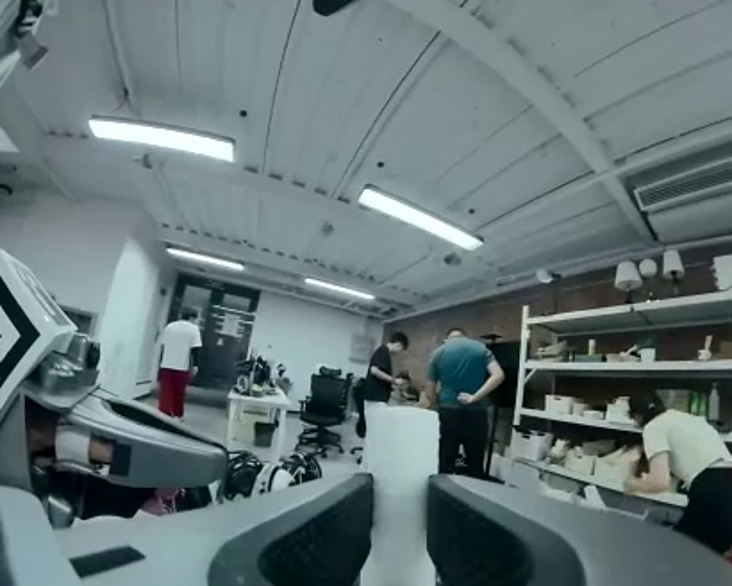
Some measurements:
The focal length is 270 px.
Say which is more distant from the camera: pixel (x=345, y=358) or pixel (x=224, y=417). pixel (x=345, y=358)
Tell me how far into the scene pixel (x=457, y=356) sits, measured from the camera. (in metres) roughly 1.82 metres
How far away from the viewer does pixel (x=329, y=381) sit, in metres? roughly 3.81 metres
which one closer to camera, pixel (x=354, y=143) or pixel (x=507, y=125)? pixel (x=507, y=125)
What distance is pixel (x=295, y=293) from the camera at, in metres? roughly 5.60 metres
What is the direct line distance between pixel (x=457, y=356) and pixel (x=354, y=143), in metres? roughly 1.80 metres
